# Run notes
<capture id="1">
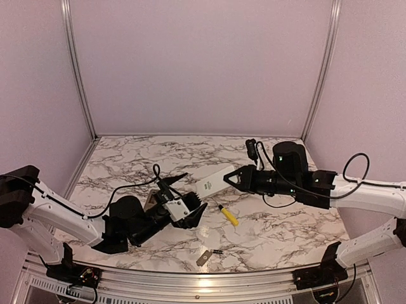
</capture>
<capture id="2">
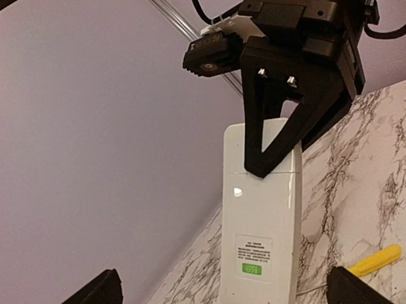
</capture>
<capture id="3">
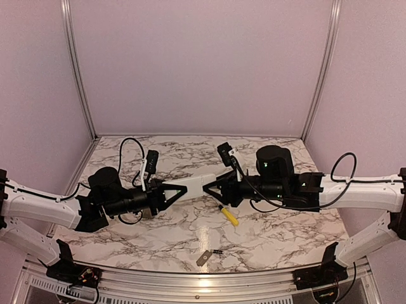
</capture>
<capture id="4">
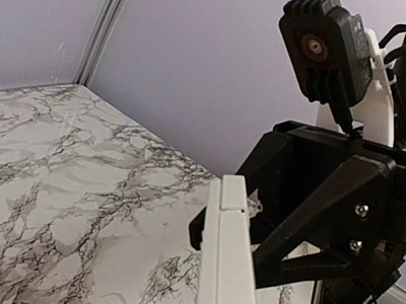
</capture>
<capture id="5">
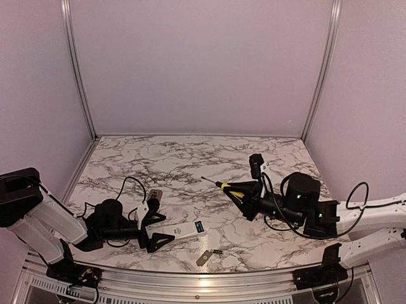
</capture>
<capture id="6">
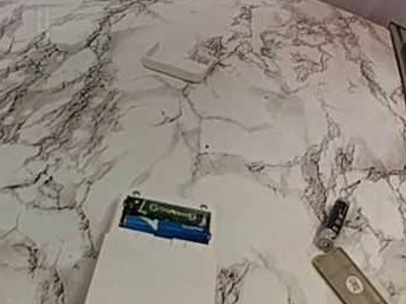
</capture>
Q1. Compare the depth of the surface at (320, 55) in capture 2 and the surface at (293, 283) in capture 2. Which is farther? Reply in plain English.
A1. The surface at (293, 283) in capture 2, by depth.

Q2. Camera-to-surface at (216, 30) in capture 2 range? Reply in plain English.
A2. The depth is 7.4 in.

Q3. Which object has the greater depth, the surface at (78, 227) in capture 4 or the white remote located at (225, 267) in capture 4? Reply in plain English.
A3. Looks like the surface at (78, 227) in capture 4.

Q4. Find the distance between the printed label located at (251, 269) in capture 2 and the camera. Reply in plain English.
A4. The camera is 6.0 in from the printed label located at (251, 269) in capture 2.

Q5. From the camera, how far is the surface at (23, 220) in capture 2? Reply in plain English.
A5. It's about 20.3 in away.

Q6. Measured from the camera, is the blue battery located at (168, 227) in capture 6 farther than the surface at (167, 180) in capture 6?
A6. nope

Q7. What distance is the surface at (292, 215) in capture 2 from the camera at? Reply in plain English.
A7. About 5.5 in.

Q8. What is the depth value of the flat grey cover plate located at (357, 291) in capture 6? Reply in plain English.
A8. Approximately 7.9 in.

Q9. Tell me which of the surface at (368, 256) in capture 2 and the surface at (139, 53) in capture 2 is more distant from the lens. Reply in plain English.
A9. It's the surface at (139, 53) in capture 2.

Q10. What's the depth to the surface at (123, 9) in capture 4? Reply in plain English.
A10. Roughly 31.7 in.

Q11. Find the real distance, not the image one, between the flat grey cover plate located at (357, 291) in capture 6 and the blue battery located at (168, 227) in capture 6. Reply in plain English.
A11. Close to 4.3 in.

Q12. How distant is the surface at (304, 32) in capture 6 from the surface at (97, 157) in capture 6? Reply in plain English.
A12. approx 13.8 in

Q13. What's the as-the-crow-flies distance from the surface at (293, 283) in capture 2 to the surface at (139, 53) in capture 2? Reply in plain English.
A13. About 30.3 in, straight-line.

